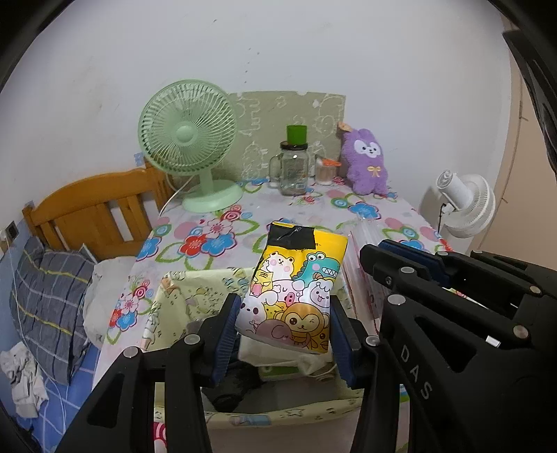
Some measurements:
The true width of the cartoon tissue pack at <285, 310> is 4 cm.
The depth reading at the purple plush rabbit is 55 cm.
